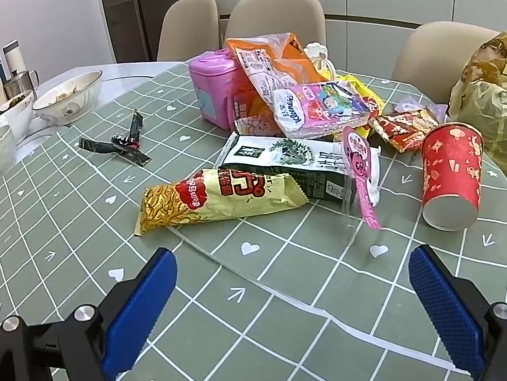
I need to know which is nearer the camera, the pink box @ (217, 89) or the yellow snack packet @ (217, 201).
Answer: It's the yellow snack packet.
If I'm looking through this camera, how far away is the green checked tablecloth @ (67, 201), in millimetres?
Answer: 296mm from the camera.
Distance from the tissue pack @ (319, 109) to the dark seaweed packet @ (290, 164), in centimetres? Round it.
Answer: Roughly 9cm.
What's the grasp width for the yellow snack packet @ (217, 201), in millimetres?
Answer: 47mm or so.
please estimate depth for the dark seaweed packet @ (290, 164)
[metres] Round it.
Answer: Looks like 0.27m.
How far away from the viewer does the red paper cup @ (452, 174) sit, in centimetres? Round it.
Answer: About 22cm.
